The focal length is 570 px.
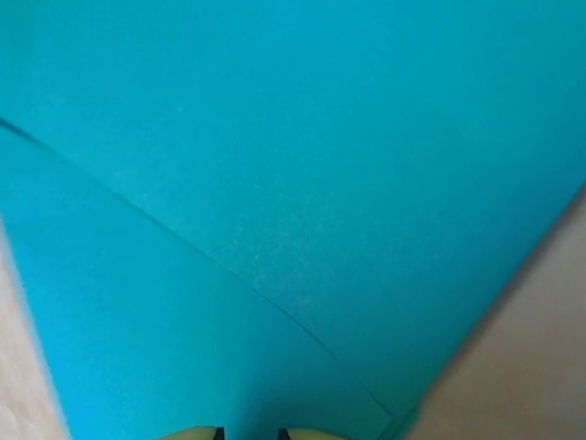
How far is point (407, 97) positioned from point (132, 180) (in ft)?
0.165

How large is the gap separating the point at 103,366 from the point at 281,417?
41 millimetres

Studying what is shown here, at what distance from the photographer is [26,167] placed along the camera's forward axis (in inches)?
4.57

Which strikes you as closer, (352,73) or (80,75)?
(352,73)

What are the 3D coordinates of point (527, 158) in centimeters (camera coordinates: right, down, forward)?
(2.8, -0.7, 7.0)

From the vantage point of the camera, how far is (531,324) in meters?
0.072

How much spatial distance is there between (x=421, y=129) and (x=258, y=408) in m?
0.052

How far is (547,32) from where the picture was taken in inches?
2.66

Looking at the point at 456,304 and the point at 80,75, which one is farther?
the point at 80,75

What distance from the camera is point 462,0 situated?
7.2 centimetres

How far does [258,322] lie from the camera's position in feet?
0.300

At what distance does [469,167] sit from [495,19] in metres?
0.018

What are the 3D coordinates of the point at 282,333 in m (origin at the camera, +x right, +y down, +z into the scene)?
(-0.002, 0.018, 0.090)

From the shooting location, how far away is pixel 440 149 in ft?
0.246

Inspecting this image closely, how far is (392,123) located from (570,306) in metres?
0.031

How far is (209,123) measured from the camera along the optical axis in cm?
9.1

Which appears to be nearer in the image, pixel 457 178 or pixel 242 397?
pixel 457 178

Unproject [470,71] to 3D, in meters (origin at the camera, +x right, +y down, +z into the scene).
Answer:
(0.022, -0.018, 0.072)

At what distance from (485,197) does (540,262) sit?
0.010 m

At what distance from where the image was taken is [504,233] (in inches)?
2.84

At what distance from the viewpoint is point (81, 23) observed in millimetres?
98
